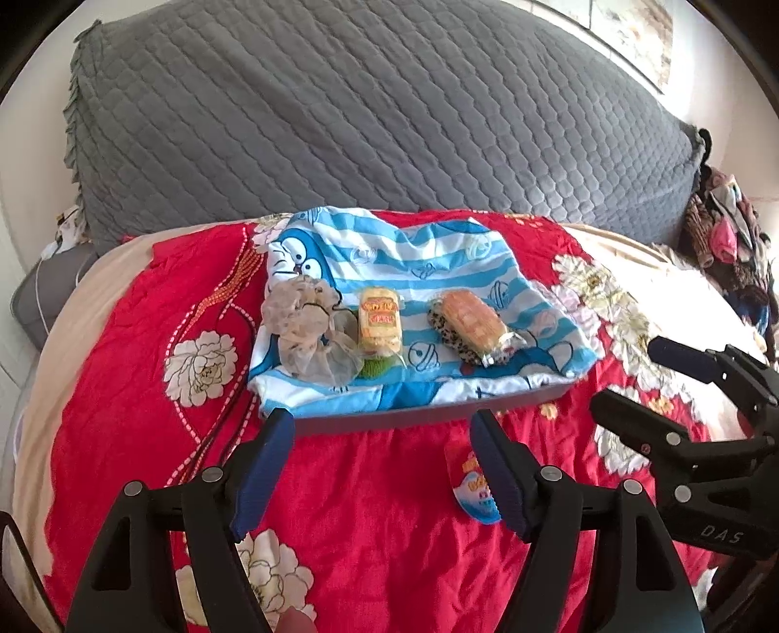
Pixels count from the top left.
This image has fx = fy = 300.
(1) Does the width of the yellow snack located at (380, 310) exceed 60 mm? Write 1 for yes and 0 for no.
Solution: 0
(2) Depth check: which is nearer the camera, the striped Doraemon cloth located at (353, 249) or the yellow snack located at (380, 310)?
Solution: The yellow snack
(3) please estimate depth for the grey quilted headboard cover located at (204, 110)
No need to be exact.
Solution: 365 mm
